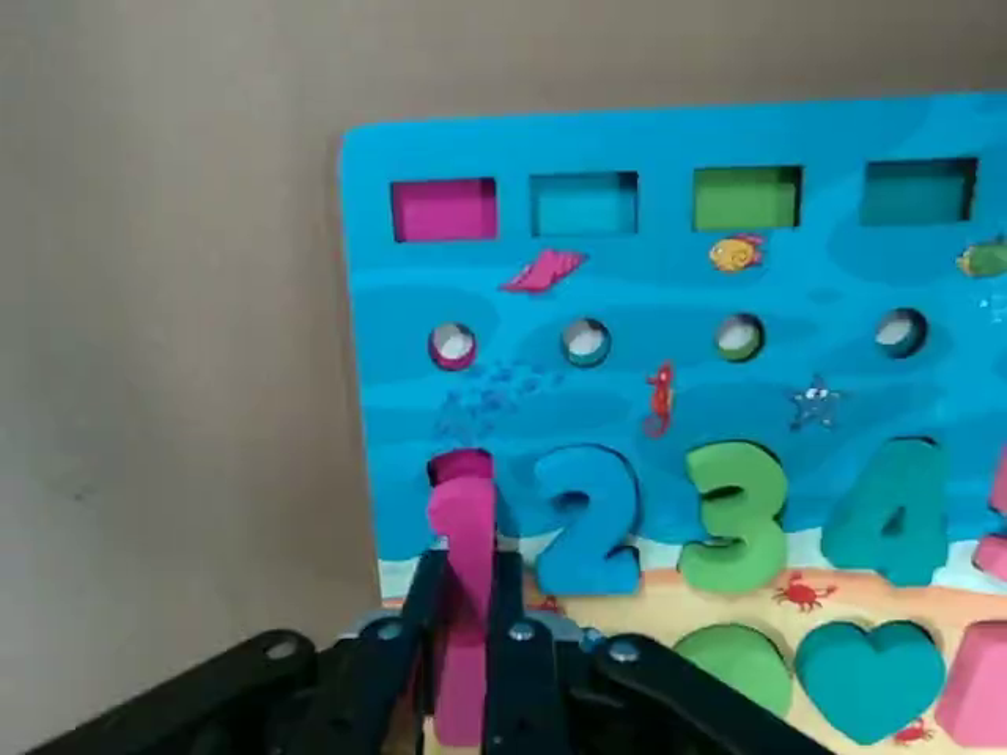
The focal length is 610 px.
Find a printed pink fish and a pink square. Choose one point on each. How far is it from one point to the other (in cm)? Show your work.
Printed pink fish: pixel (551, 266), depth ≈ 14.9 cm
Pink square: pixel (431, 211), depth ≈ 14.9 cm
Difference in the image plane ≈ 3.2 cm
Depth difference = 14.9 − 14.9 = 0.0 cm
Total distance = √(difference in the image plane² + depth difference²) = √(3.2² + 0.0²) = 3.2 cm
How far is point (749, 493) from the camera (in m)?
0.156
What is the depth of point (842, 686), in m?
0.166
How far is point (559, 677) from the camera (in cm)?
9.7
